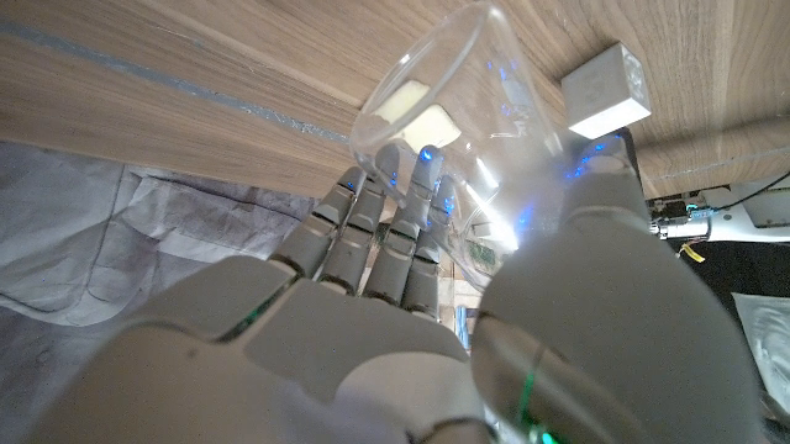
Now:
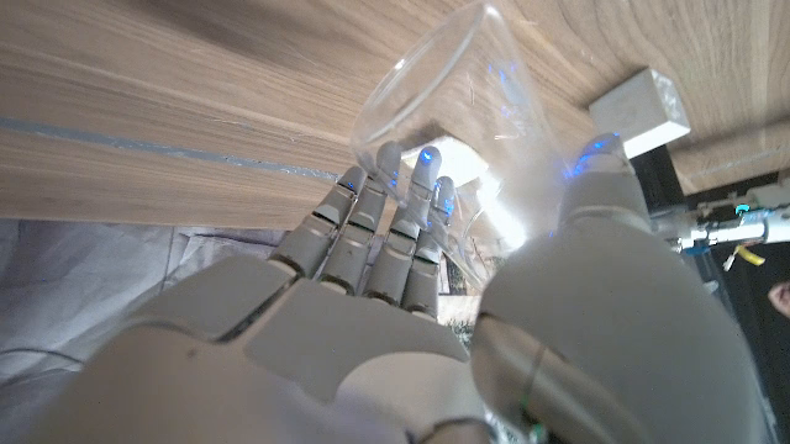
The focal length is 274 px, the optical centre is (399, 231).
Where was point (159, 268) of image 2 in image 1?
[105, 206]
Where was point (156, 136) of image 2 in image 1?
[90, 38]
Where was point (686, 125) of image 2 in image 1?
[648, 108]
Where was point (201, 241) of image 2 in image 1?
[156, 184]
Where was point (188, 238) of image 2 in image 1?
[140, 179]
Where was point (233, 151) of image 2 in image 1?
[185, 74]
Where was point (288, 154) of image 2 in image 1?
[248, 89]
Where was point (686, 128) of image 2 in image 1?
[647, 111]
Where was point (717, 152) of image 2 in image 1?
[679, 154]
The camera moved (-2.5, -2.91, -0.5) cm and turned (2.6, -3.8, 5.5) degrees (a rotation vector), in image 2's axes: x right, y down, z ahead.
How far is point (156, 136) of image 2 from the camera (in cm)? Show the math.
In image 1: (90, 38)
Lens distortion: small, but non-square pixels can throw off triangulation
Depth by eye ≈ 24.8 cm
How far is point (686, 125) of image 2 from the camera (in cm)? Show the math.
In image 1: (648, 108)
Lens distortion: small, but non-square pixels can throw off triangulation
Depth by eye ≈ 25.9 cm
